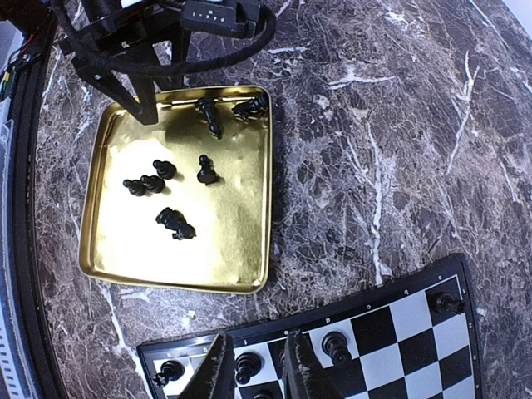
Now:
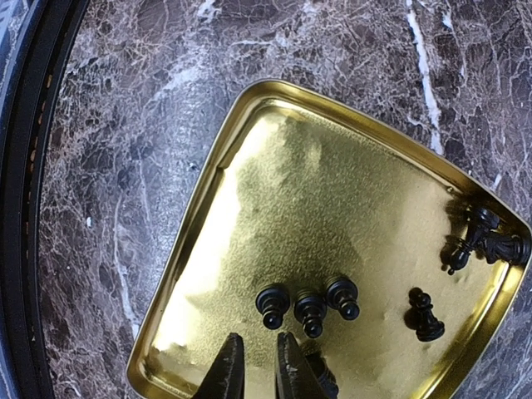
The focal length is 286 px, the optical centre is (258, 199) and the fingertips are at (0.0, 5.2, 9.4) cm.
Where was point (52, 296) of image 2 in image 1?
[45, 260]
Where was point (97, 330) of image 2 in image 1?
[68, 264]
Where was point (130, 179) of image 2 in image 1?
[72, 175]
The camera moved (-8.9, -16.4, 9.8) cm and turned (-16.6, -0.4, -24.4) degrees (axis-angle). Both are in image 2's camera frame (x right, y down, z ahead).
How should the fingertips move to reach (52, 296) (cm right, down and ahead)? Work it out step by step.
In image 1: (45, 260)
Lens distortion: too large to triangulate
Depth by eye ≈ 14.1 cm
Right of the camera ≈ -13.0 cm
Down from the camera ≈ 6.1 cm
Offset = (right, down, depth) − fingertips = (-13.0, 6.1, 14.1) − (0.0, 5.2, 9.4) = (-13.0, 0.9, 4.7) cm
Between the fingers? no
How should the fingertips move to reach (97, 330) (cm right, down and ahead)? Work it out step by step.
In image 1: (68, 264)
Lens distortion: too large to triangulate
Depth by eye ≈ 13.9 cm
Right of the camera ≈ -9.6 cm
Down from the camera ≈ 7.8 cm
Offset = (right, down, depth) − fingertips = (-9.6, 7.8, 13.9) − (0.0, 5.2, 9.4) = (-9.6, 2.6, 4.5) cm
Between the fingers? no
